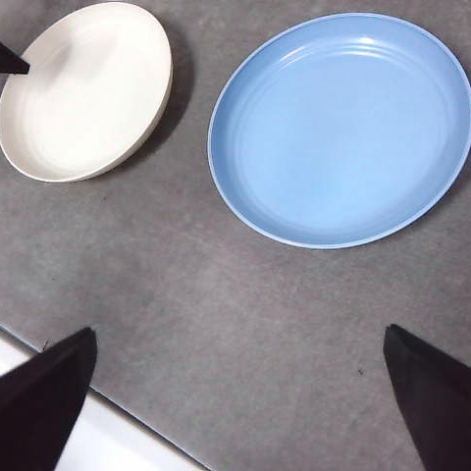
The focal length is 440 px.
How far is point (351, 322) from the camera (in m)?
0.32
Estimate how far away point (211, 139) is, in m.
0.37
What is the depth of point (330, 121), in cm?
36.6
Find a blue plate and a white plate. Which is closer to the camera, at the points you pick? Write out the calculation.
Blue plate: at (340, 131), depth ≈ 36.0 cm
White plate: at (89, 102), depth ≈ 45.8 cm
Depths: 36.0 < 45.8
Answer: blue plate
